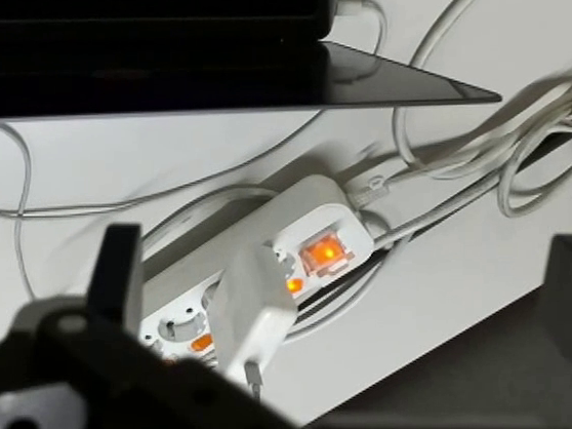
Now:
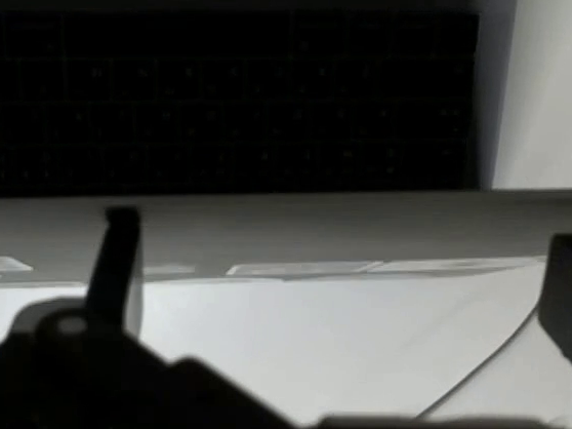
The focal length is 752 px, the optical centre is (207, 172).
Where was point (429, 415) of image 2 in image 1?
[289, 141]
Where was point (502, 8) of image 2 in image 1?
out of view
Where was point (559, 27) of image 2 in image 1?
out of view
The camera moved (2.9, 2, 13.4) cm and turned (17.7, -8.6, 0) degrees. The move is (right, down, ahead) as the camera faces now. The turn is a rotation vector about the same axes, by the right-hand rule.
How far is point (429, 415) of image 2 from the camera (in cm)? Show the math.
Same point in image 1: (289, 141)
Lens distortion: small
Corrected for the turn = (289, 141) rotated by (-17.7, 8.6, 0) degrees = (412, 381)
Disparity in y = 381 - 415 = -34 px
Pixels from centre = 381 - 172 = 209 px
Depth = (focal length · move down - pixels from centre · move ahead) / disparity = (752 · 2 - 209 · 13.4) / (-34) = (1504 - 2800.6) / (-34) = -1296.6 / (-34) = 38.1 cm
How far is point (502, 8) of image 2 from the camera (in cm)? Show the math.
Same point in image 1: out of view, so can't triangulate
Depth by eye ≈ 32.1 cm
